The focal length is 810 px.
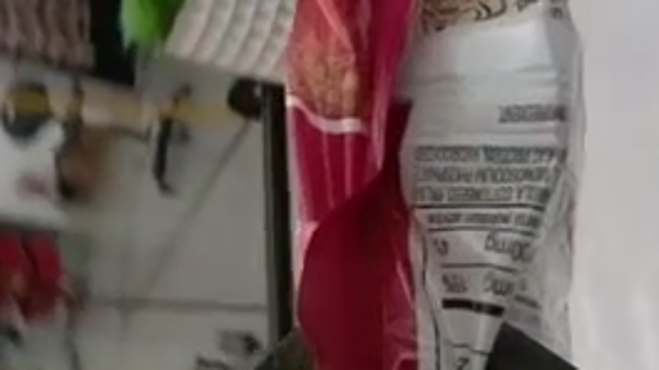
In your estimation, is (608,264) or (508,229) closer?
(508,229)

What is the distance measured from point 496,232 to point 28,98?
5.403 metres

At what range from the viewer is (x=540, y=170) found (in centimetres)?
8.3

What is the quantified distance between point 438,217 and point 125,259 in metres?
4.692

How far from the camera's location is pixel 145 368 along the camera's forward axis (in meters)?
4.081

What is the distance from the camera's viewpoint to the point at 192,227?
438.0 cm

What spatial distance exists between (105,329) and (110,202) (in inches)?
35.37

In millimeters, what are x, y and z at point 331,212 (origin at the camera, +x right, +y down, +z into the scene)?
(0, 3, 84)

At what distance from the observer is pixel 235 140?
4.132 meters

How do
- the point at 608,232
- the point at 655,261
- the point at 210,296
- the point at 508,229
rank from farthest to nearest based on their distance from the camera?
the point at 210,296
the point at 608,232
the point at 655,261
the point at 508,229

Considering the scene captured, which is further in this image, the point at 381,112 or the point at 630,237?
the point at 630,237

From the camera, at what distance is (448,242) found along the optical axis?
8.3cm

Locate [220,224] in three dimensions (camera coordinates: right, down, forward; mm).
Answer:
(-544, 199, 4026)

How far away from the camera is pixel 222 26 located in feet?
2.176

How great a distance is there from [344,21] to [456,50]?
1.2cm

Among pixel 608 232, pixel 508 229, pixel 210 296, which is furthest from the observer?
pixel 210 296

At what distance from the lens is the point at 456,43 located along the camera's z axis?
0.088 meters

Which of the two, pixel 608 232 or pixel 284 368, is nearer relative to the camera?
pixel 284 368

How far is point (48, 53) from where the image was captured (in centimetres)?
542.6

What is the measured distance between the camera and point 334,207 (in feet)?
0.275

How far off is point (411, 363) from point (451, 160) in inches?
0.84

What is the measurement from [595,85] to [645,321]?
11.8 centimetres

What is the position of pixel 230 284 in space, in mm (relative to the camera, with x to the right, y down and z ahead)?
(-457, 459, 3707)
